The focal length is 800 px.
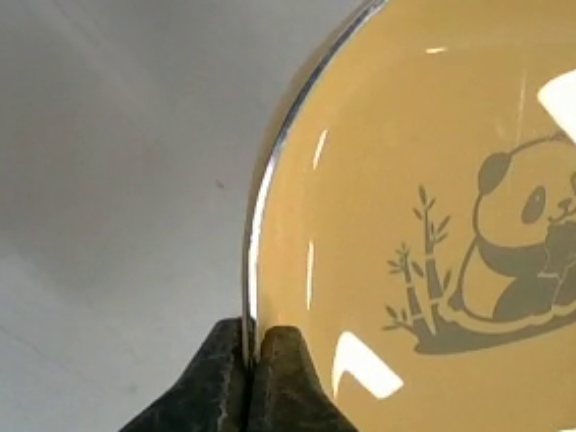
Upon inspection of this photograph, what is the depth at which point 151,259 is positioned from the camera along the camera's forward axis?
9.64 inches

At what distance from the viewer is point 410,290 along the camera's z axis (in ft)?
0.557

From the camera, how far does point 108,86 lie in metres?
0.225

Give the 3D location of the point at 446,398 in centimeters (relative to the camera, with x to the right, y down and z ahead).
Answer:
(3.7, 4.2, 18.3)

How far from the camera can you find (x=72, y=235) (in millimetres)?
225

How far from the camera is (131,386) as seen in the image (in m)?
0.248

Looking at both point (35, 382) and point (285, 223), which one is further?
point (35, 382)

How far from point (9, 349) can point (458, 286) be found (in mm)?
124

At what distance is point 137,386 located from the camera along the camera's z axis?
9.81 inches

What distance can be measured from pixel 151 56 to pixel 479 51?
0.109 meters

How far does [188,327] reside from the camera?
259 mm

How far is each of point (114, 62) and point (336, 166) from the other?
9.7 centimetres

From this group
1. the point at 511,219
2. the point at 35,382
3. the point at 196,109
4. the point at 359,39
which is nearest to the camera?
the point at 359,39

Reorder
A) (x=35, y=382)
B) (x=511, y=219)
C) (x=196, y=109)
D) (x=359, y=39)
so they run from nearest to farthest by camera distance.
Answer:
(x=359, y=39)
(x=511, y=219)
(x=35, y=382)
(x=196, y=109)

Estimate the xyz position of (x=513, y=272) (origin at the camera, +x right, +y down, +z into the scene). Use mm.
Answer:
(51, 13, 179)

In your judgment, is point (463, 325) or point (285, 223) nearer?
point (285, 223)

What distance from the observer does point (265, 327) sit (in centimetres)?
13.4

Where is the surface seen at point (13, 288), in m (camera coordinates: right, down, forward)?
(-0.074, 0.020, 0.215)

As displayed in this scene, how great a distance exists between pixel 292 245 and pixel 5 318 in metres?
0.102

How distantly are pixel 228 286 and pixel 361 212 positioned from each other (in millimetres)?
116

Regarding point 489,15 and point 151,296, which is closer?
point 489,15

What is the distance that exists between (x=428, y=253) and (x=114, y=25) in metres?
0.112

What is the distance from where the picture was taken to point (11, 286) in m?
0.215
